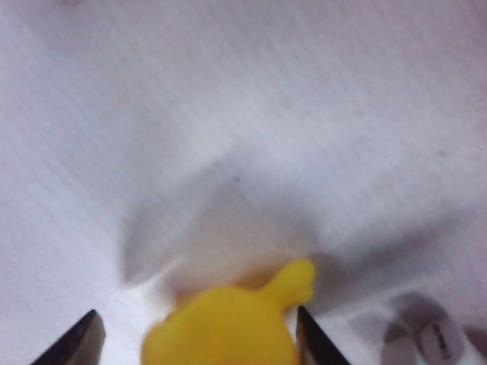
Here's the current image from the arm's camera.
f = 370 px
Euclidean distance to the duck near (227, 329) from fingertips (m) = 0.013
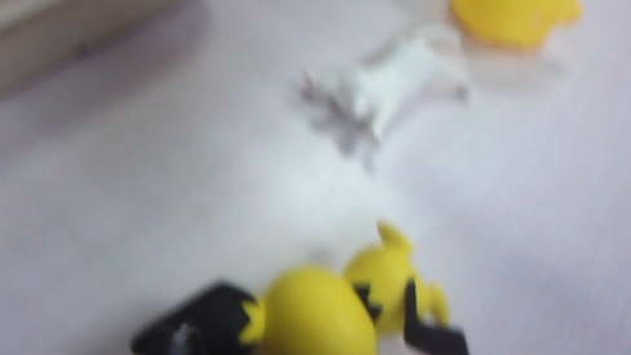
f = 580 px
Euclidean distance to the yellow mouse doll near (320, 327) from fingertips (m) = 0.046
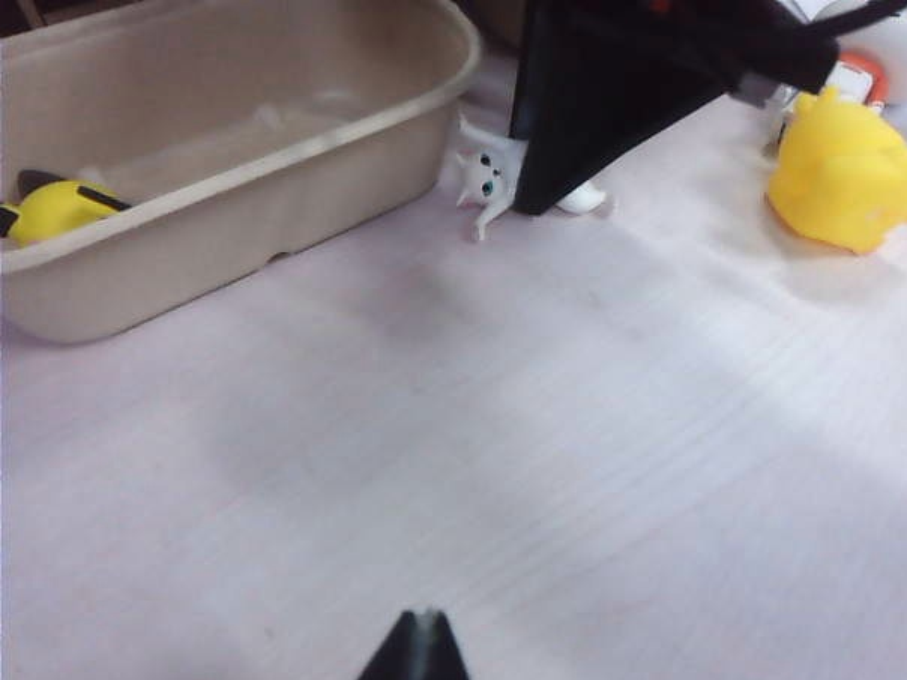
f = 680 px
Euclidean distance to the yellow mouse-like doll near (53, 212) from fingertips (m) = 0.177
